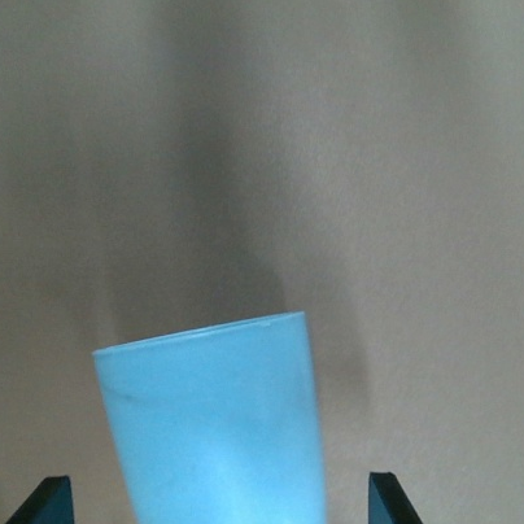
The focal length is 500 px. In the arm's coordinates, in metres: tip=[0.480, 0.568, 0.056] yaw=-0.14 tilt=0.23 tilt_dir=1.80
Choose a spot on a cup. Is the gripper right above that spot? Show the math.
Cup: at (218, 466)
Going straight down, the gripper lands at: (221, 483)
Error right in the image ≈ -0.001 m
Error up in the image ≈ 0.007 m
Image right, in the arm's axes = (cos(yaw), sin(yaw)) = (cos(-0.14), sin(-0.14)) = (0.990, -0.140)
Image up, in the arm's axes = (-sin(yaw), cos(yaw)) = (0.140, 0.990)
Move = error right × image right + error up × image up = -0.001 × (0.990, -0.140) + 0.007 × (0.140, 0.990) = (0.000, 0.007) m
New position = tip + move = (0.480, 0.568) + (0.000, 0.007) = (0.480, 0.575) m
Length of the move = √(0.000² + 0.007²) = 0.007 m
Lined up (within 0.02 m)? 0.007 < 0.02, so yes
